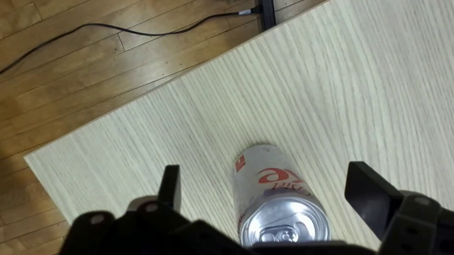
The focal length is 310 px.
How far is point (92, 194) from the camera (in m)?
0.30
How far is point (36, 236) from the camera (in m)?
1.16
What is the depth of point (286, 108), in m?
0.27
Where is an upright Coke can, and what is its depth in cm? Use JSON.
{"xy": [276, 197], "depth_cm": 18.1}
